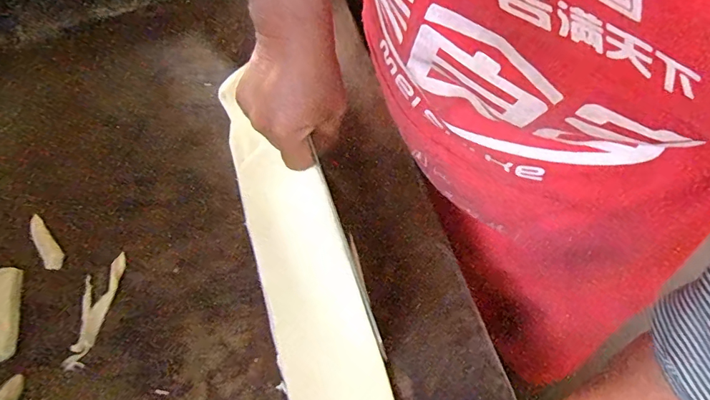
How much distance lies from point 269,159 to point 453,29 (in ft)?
0.81

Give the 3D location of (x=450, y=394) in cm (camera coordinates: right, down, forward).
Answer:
(7.1, 14.5, 33.4)

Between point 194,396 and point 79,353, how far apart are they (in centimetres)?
10.5

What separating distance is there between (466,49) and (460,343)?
0.23 metres

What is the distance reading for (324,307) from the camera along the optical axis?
0.36m

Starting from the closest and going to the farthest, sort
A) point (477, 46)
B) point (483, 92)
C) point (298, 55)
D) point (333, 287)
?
point (477, 46), point (483, 92), point (298, 55), point (333, 287)

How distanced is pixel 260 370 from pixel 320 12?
27.7 centimetres

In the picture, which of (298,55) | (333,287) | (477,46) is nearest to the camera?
(477,46)

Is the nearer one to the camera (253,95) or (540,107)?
(540,107)

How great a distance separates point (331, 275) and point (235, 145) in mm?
170

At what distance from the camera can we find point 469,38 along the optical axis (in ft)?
0.70

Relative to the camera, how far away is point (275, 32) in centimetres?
32.4

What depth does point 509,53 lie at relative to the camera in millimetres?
203

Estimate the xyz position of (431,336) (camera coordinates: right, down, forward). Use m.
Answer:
(0.061, 0.109, 0.357)

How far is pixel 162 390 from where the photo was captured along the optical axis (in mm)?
352

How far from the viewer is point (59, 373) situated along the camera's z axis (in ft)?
1.18

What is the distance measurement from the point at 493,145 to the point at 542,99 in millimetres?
77

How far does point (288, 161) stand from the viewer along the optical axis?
365 millimetres

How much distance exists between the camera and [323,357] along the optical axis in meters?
0.34

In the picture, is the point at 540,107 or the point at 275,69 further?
the point at 275,69

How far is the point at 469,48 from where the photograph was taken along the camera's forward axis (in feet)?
0.72

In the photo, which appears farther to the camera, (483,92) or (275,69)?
(275,69)

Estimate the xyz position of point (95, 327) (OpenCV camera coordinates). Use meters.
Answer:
(-0.218, 0.107, 0.376)
